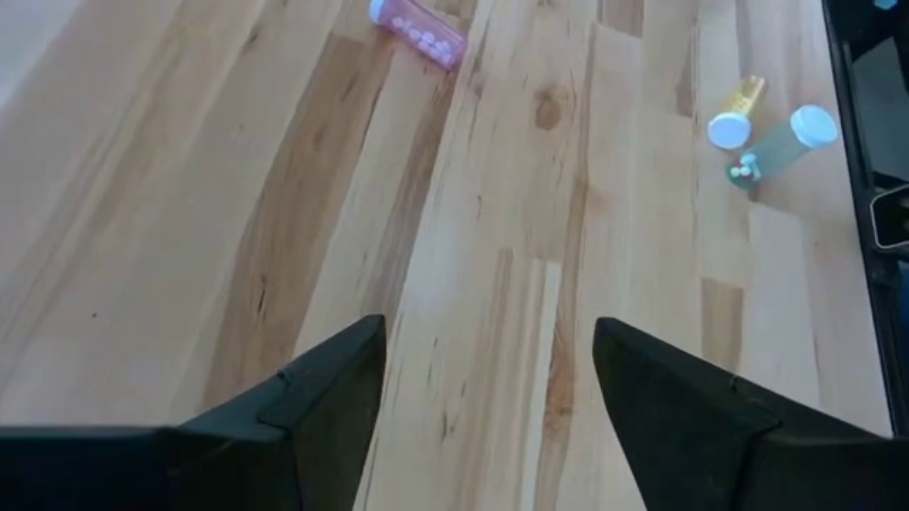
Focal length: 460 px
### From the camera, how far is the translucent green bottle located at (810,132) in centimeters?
27.7

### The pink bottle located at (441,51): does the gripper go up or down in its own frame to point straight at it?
up

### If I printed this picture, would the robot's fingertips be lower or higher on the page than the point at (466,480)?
higher

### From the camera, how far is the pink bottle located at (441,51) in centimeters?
30.2

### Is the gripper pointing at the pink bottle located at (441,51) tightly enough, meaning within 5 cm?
no

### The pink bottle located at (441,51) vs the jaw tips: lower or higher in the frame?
higher

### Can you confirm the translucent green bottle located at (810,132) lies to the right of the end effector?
yes

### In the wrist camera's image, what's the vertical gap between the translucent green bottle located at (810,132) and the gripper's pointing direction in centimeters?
up 3.3

